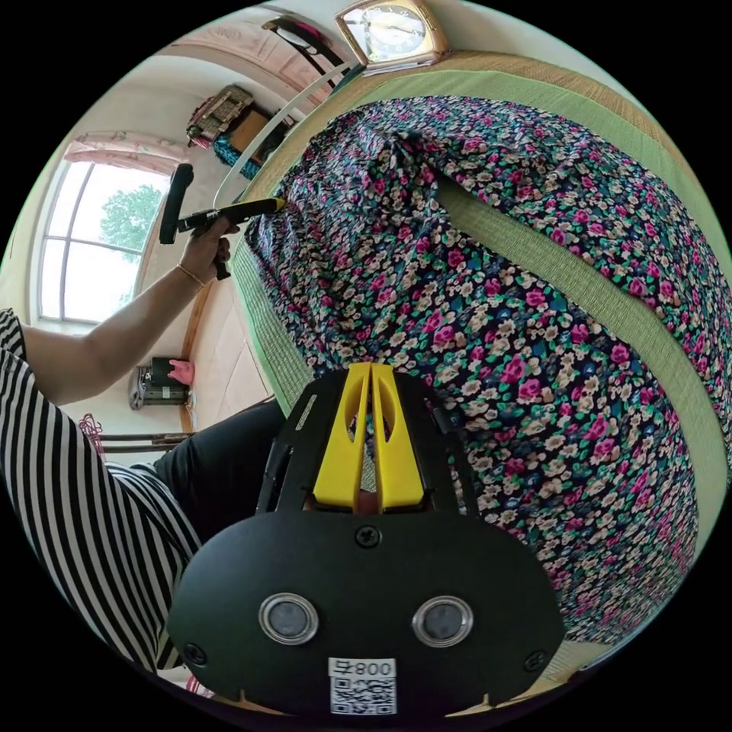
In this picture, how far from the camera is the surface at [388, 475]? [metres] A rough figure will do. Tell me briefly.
Measured from the camera, the surface at [388, 475] is 0.07 metres away.
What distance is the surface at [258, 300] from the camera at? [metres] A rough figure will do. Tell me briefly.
The surface at [258, 300] appears at a camera distance of 0.26 metres.
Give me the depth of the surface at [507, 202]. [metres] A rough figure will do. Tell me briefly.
The range from the camera to the surface at [507, 202] is 0.11 metres.
